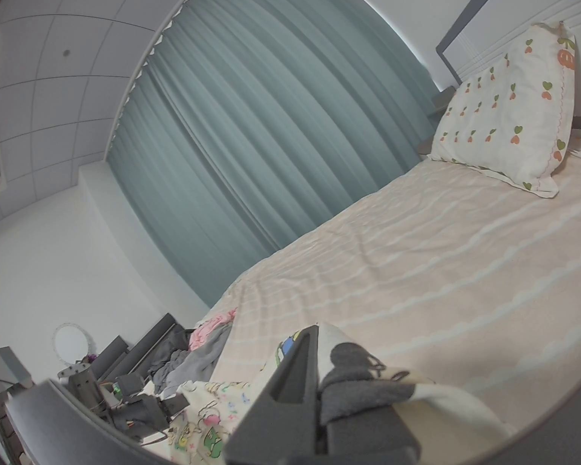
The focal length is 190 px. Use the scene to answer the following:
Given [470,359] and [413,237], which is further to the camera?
[413,237]

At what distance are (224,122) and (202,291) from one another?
6.789ft

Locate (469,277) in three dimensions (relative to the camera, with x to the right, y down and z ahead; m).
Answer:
(0.261, 0.070, 0.213)

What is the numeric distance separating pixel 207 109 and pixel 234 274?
1637mm

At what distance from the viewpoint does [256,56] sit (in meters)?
1.12

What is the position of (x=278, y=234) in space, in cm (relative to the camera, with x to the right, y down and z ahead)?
(-10.7, 2.0, 167.4)

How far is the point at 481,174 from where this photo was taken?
1.183 ft

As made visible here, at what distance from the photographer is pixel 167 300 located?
223.7 centimetres

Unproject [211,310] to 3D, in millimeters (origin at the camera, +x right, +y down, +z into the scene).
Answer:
(-537, 524, 1235)

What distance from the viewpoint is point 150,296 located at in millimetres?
2226

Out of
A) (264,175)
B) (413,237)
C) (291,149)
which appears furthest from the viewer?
(264,175)

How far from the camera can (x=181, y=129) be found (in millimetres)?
1569

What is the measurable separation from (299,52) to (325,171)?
87.0 centimetres

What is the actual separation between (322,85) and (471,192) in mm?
1167

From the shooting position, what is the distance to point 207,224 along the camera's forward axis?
1.94 meters

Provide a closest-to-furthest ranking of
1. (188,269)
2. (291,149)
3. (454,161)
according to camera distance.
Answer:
1. (454,161)
2. (291,149)
3. (188,269)

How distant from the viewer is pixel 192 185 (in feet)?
5.90

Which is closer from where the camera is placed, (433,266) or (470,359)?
(470,359)

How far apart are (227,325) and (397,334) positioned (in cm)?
69.2

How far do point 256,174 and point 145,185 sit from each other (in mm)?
1608

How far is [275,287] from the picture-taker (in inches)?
30.78

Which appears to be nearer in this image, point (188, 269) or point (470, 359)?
point (470, 359)

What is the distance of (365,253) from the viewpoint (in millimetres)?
515
